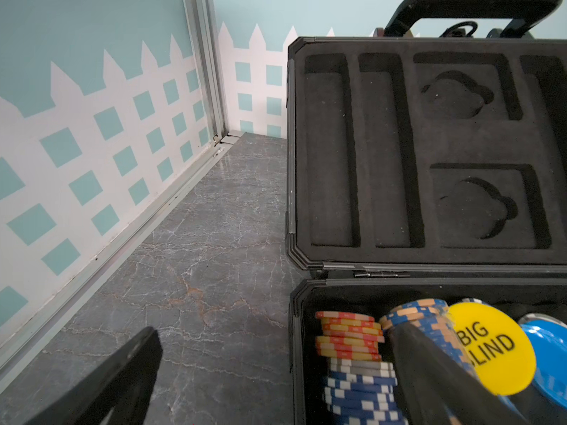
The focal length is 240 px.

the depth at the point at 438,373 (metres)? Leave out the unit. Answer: 0.072
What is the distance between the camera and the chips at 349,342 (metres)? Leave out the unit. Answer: 0.143
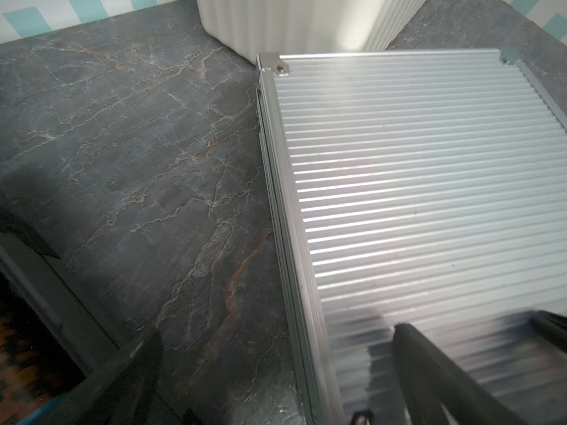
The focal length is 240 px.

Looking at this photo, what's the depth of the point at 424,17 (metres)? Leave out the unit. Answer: 0.312
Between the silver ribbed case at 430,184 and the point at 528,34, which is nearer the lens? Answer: silver ribbed case at 430,184
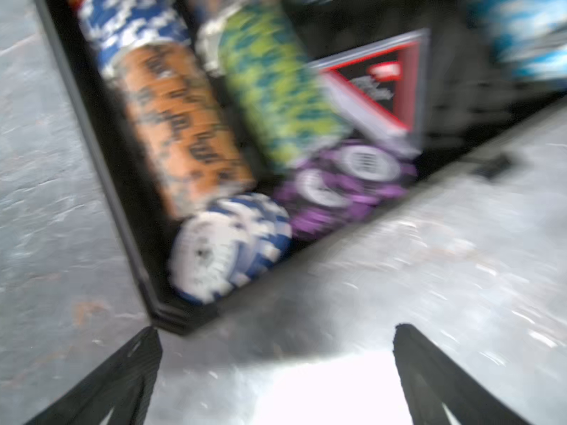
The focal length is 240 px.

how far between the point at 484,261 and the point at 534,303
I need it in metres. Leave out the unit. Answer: 0.037
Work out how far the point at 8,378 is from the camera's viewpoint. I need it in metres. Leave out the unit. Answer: 0.127
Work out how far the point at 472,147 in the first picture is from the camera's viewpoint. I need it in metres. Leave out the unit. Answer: 0.211
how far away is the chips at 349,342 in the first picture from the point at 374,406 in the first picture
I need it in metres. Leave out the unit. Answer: 0.029
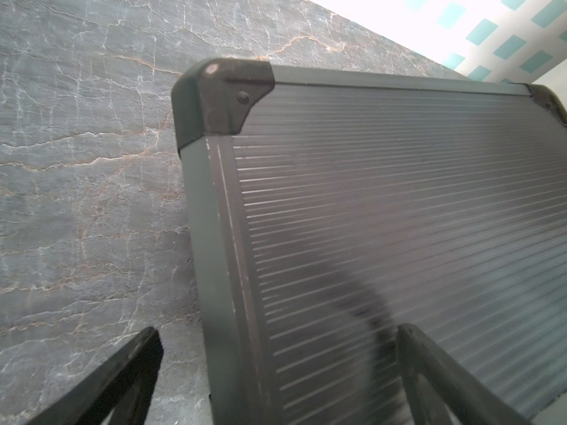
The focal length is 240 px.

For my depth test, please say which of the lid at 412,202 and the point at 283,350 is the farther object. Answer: lid at 412,202
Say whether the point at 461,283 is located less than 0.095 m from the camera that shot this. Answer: no
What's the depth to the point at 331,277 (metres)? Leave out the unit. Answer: 0.100
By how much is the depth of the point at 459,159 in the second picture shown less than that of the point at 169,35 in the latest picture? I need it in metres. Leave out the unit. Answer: 0.082
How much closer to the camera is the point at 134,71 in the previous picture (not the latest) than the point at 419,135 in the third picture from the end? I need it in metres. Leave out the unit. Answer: 0.024
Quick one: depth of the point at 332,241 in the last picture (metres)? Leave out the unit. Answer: 0.105
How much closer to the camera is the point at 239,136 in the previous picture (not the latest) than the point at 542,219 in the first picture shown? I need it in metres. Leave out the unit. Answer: 0.066
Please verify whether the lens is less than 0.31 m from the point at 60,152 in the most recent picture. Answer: yes
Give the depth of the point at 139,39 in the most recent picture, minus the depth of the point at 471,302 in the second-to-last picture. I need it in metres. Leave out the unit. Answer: 0.060
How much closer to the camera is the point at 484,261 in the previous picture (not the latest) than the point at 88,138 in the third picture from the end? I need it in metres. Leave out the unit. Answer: 0.031
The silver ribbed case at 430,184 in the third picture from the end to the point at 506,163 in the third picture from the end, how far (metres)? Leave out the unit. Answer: 0.055
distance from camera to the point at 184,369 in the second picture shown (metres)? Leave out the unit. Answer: 0.140
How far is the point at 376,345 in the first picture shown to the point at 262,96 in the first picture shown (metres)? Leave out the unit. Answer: 0.399
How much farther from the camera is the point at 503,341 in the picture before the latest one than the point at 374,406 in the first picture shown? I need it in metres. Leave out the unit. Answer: 0.026
